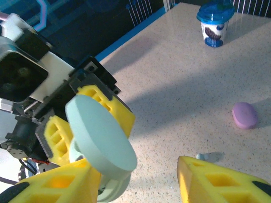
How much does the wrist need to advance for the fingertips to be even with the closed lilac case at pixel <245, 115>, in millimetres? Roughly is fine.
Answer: 229 millimeters
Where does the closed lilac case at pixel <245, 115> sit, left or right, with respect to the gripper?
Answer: right
